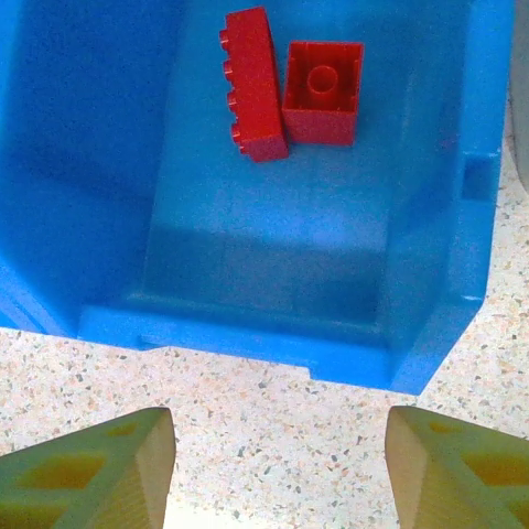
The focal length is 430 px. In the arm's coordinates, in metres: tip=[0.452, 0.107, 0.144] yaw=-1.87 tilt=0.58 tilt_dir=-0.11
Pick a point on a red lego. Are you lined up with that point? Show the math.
Red lego: at (245, 39)
Going straight down, the gripper lands at: (302, 378)
Offset right in the image ≈ -0.024 m
Offset up in the image ≈ 0.154 m
Image right, in the arm's axes = (cos(yaw), sin(yaw)) = (cos(-1.87), sin(-1.87)) = (-0.295, -0.956)
Image up, in the arm's axes = (-sin(yaw), cos(yaw)) = (0.956, -0.295)
Move = offset right × image right + offset up × image up = -0.024 × (-0.295, -0.956) + 0.154 × (0.956, -0.295) = (0.154, -0.022) m
New position = tip + move = (0.452, 0.107) + (0.154, -0.022) = (0.606, 0.085) m
Distance to move = √(0.154² + (-0.022)²) = 0.156 m
Lined up (within 0.02 m)? 0.156 ≥ 0.02, so no
